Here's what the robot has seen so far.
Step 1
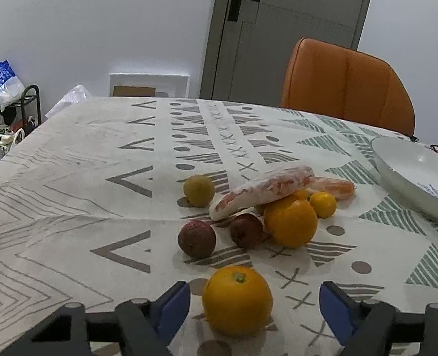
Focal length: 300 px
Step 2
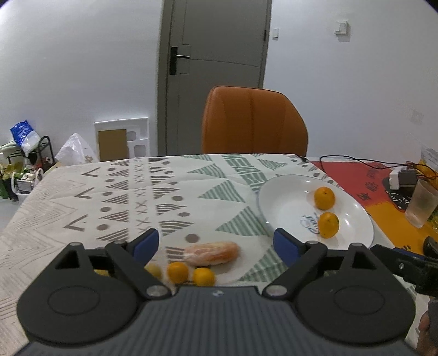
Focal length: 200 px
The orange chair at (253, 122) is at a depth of 0.8 m.
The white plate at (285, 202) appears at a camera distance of 0.3 m.
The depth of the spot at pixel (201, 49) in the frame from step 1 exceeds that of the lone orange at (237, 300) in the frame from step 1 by 1.4 m.
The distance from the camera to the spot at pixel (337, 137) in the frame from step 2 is 1.0 m.
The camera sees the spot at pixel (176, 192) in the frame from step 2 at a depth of 0.4 m.
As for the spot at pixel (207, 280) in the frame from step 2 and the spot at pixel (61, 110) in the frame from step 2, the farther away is the spot at pixel (61, 110) in the frame from step 2.
